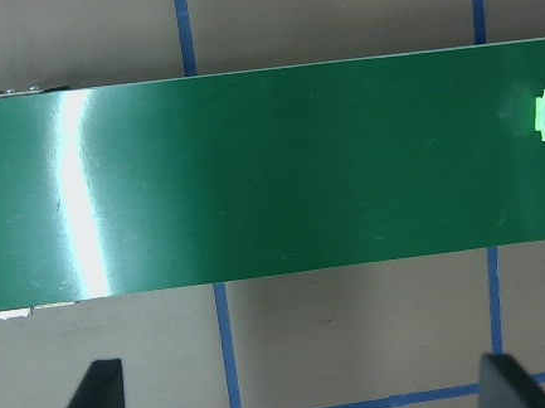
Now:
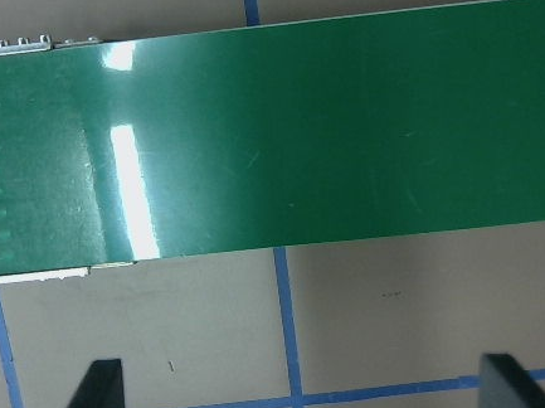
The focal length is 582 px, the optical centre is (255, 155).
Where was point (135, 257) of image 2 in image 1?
[83, 296]
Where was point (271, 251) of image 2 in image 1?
[211, 286]
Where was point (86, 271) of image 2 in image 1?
[29, 311]
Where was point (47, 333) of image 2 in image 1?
out of view
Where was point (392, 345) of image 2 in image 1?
[326, 369]
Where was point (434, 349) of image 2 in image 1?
[366, 371]
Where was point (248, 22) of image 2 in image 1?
[186, 69]
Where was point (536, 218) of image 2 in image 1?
[451, 249]
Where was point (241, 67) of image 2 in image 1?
[178, 115]
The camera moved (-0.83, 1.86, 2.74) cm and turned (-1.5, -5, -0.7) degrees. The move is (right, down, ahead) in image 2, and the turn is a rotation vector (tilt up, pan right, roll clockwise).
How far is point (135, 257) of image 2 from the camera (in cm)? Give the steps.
Match in image 1: (83, 296)
Lens distortion: small
With the camera's turn undone = (83, 296) rotated by (1.5, 5, 0.7) degrees = (136, 275)
Parallax in y = 275 − 257 = 18 px
Pixels from centre = 275 − 155 = 120 px
Depth = (focal length × move down − pixels from centre × move ahead) ÷ parallax = (582 × 1.86 − 120 × 2.74) ÷ 18 = (1082.52 − 328.8) ÷ 18 = 753.72 ÷ 18 = 41.9 cm
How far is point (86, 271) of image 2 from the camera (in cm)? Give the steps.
Match in image 1: (29, 311)
Lens distortion: small
With the camera's turn undone = (29, 311) rotated by (1.5, 5, 0.7) degrees = (85, 288)
Parallax in y = 288 − 271 = 17 px
Pixels from centre = 288 − 155 = 133 px
Depth = (focal length × move down − pixels from centre × move ahead) ÷ parallax = (582 × 1.86 − 133 × 2.74) ÷ 17 = (1082.52 − 364.42) ÷ 17 = 718.1 ÷ 17 = 42.2 cm
